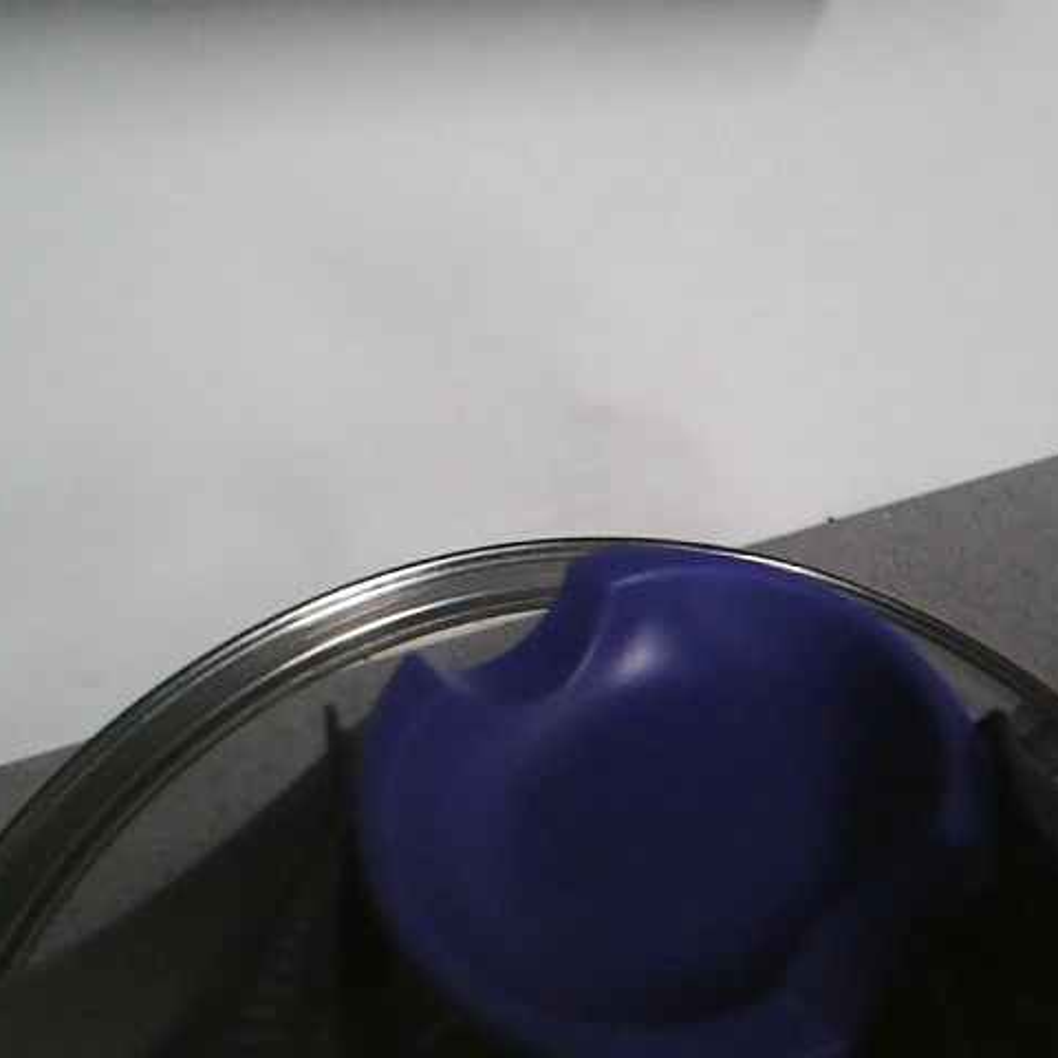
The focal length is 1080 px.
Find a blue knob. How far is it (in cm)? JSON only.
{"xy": [664, 832], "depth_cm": 10.5}
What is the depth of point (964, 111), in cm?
45.1
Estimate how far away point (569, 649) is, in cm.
11.5
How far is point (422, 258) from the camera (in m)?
0.367
